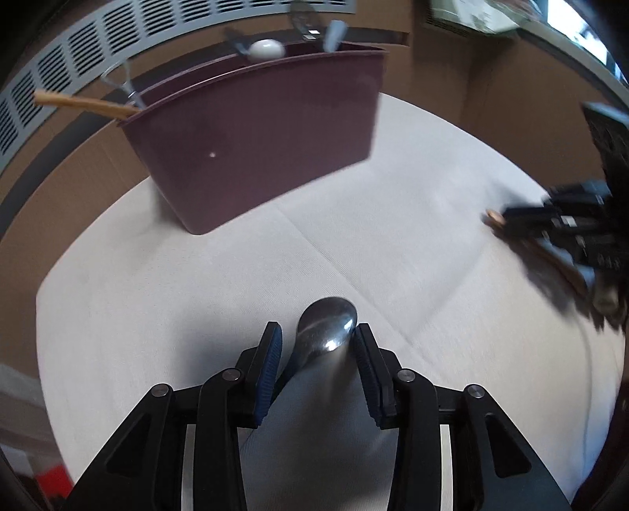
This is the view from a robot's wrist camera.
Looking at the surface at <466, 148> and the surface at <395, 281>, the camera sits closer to the surface at <395, 281>.
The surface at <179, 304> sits 137 mm from the camera.
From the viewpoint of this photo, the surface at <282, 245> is 157 mm away.
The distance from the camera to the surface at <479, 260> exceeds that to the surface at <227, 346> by 22 mm.
